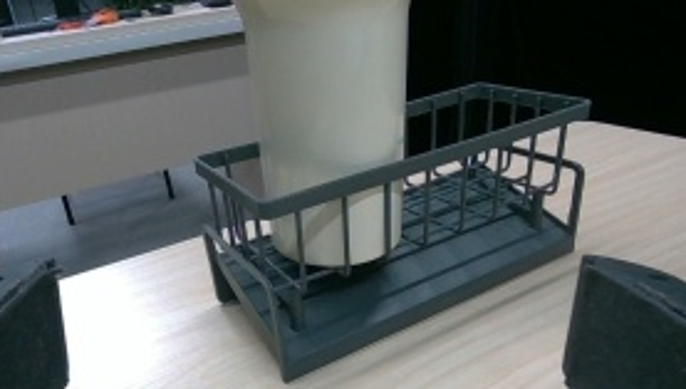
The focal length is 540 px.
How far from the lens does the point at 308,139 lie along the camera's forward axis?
262 mm

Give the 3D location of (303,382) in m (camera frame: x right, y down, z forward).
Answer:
(-0.021, 0.098, 0.274)

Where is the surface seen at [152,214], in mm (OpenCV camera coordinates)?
(-762, 77, 2061)

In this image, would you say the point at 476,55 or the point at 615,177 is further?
the point at 476,55

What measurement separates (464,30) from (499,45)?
9.8 centimetres

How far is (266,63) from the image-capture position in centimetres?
25.7

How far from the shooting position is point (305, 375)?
10.99 inches

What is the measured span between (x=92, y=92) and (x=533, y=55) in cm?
112.3

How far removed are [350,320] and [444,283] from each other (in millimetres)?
67

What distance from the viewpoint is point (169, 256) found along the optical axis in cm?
41.3

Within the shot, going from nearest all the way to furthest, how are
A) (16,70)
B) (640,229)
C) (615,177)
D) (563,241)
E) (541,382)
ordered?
1. (541,382)
2. (563,241)
3. (640,229)
4. (615,177)
5. (16,70)

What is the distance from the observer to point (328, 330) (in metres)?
0.289

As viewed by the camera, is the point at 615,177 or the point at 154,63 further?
the point at 154,63

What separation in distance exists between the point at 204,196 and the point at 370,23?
204.6 centimetres

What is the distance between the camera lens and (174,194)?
2.223m

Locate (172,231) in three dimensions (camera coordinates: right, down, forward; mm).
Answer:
(-633, 136, 1916)

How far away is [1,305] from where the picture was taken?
0.218ft

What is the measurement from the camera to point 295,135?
0.862ft

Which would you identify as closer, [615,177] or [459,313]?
[459,313]

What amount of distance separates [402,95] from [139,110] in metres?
1.323

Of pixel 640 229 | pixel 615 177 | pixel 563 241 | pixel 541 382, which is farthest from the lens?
pixel 615 177

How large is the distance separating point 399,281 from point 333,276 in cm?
4.0

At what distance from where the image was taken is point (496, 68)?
1.495m
